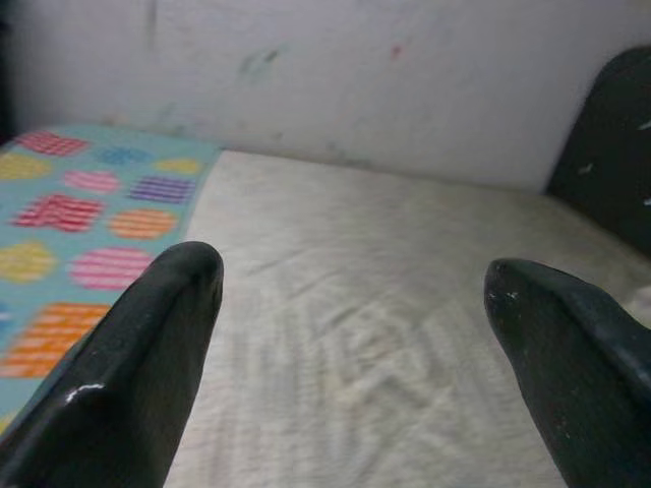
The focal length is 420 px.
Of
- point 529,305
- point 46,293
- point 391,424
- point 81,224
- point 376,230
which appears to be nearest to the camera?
point 529,305

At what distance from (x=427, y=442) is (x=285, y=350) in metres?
0.228

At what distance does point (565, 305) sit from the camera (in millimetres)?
71

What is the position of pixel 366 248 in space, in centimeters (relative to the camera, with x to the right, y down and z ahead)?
(8.0, 1.1, 91.9)

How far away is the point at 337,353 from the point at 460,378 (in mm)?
190

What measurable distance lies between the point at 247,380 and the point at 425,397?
9.73 inches

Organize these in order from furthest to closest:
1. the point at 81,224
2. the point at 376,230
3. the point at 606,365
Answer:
the point at 376,230, the point at 81,224, the point at 606,365

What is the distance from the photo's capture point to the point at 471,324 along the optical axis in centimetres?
74.5

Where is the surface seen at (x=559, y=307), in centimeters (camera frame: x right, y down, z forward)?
(4.0, 1.1, 7.2)

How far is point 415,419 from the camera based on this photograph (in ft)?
1.766

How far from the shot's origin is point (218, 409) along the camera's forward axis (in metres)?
0.497

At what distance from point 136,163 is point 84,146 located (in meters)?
0.153

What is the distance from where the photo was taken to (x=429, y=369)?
2.050ft

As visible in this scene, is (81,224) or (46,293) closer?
(46,293)

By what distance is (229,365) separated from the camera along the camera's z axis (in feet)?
1.835

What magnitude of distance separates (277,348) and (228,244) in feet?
0.985

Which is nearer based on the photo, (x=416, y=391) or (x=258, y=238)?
(x=416, y=391)

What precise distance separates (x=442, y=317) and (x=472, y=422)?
0.223 meters

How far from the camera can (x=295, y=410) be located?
1.695 feet

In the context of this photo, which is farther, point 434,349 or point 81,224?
point 81,224

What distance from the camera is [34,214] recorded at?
2.575 feet

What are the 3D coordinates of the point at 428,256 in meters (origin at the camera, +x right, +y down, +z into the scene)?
(0.224, 0.030, 0.942)

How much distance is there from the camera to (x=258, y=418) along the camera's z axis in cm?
49.7
